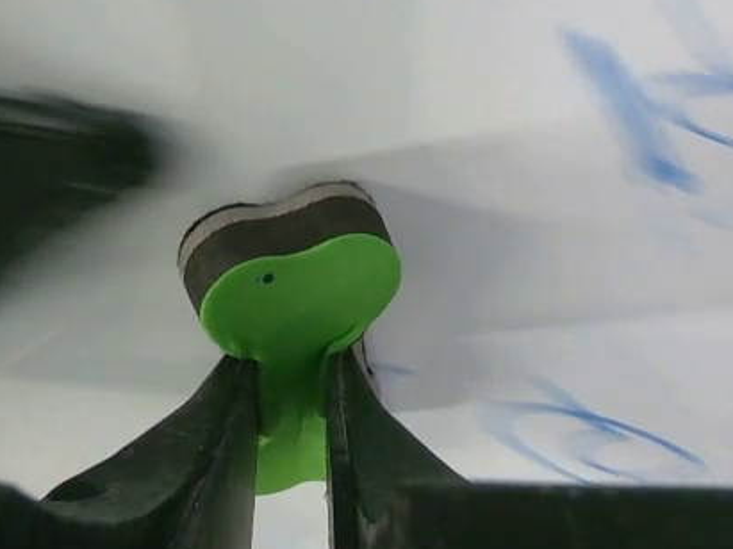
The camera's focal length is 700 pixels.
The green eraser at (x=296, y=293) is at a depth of 5.1 inches.
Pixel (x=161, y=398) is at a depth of 6.8 inches.
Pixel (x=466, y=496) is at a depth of 1.4 inches.
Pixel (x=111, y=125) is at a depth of 4.8 inches.
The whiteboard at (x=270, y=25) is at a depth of 4.6 inches.
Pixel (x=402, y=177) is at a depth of 5.5 inches.
